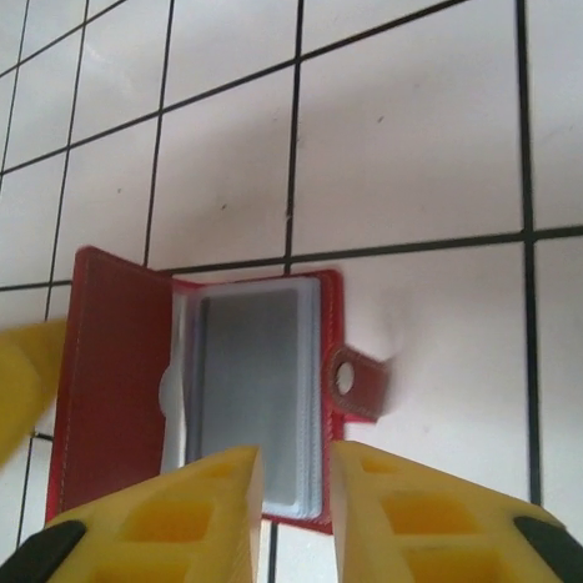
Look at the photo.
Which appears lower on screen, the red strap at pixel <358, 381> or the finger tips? The finger tips
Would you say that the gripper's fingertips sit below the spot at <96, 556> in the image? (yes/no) No
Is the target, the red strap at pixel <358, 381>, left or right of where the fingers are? Right
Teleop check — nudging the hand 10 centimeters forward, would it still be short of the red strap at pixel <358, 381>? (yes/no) No
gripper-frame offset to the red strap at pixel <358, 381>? Right 2.4 centimeters, down 3.5 centimeters, forward 7.4 centimeters
